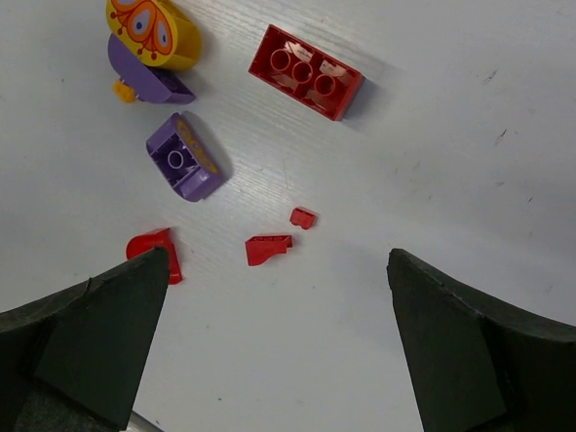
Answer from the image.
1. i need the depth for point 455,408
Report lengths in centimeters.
Looks like 8.8 centimeters.
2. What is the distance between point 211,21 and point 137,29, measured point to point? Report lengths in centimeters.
Roughly 5.1 centimeters.
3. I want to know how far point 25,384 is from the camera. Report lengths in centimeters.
It's roughly 7.2 centimeters from the lens.
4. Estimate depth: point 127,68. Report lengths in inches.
About 10.5 inches.
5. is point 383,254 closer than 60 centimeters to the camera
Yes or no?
yes
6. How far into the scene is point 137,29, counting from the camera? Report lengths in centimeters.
It's roughly 25.6 centimeters from the lens.
